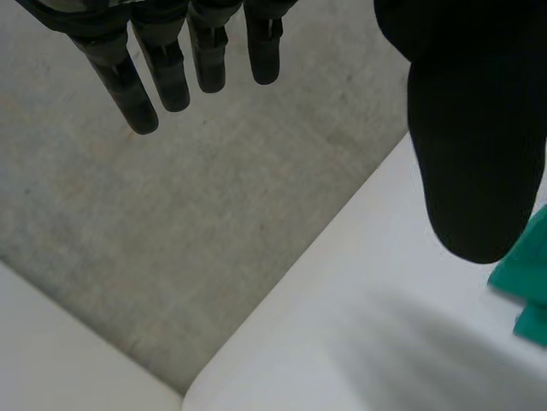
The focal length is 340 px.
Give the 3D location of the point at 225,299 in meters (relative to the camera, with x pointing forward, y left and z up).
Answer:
(0.671, 0.098, -0.182)

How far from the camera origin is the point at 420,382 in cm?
24.6

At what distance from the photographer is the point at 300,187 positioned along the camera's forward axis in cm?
68.1

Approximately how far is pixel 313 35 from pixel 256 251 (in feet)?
1.46

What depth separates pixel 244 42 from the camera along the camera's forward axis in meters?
0.65

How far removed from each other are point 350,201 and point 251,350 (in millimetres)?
340

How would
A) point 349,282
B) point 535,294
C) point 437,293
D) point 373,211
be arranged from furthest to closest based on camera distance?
1. point 373,211
2. point 349,282
3. point 437,293
4. point 535,294

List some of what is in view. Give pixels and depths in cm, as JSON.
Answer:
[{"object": "towel", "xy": [525, 291], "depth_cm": 23.0}]

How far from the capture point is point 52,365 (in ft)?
1.63

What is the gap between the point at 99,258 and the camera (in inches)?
24.78

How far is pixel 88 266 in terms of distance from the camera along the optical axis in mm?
627

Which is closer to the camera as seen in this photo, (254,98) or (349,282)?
(349,282)

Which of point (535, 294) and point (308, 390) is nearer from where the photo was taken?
point (535, 294)

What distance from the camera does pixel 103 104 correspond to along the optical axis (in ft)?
2.02

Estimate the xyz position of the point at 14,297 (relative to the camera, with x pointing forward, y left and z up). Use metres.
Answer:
(0.550, 0.429, -0.147)

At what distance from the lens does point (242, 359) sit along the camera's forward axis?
545 millimetres

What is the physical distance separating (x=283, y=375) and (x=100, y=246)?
1.398ft

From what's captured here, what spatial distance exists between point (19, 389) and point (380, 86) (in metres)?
0.78
